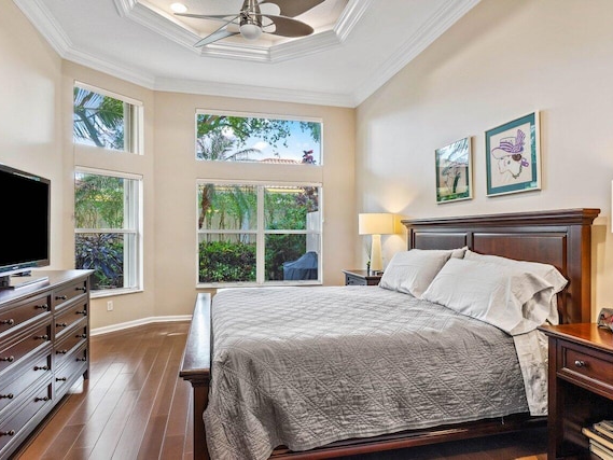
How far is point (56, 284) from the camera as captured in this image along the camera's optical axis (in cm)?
250

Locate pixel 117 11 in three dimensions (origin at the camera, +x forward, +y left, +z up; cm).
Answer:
(351, 167, 194)

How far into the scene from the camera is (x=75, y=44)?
13.7 feet

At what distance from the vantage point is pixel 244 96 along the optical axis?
5368mm

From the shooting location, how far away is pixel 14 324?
2.04 m

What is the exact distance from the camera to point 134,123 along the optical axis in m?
5.01

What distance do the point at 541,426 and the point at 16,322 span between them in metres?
2.85

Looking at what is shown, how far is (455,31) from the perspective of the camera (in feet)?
11.0

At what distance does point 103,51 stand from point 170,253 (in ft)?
8.10

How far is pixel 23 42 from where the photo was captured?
133 inches

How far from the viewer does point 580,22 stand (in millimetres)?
2228

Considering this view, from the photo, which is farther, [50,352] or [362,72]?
[362,72]

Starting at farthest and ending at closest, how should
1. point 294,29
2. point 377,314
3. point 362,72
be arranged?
point 362,72
point 294,29
point 377,314

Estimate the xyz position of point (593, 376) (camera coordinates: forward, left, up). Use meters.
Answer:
(1.66, -1.23, -0.63)

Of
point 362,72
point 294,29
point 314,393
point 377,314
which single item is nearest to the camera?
point 314,393

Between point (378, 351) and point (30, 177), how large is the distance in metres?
2.48

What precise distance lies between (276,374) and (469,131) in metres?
2.53

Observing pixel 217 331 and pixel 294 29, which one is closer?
pixel 217 331

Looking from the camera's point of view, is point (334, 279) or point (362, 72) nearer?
point (362, 72)

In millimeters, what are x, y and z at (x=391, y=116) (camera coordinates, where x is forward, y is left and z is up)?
(4545, -993, 1318)

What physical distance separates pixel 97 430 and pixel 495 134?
334cm

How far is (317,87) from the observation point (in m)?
5.33

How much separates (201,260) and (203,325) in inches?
116
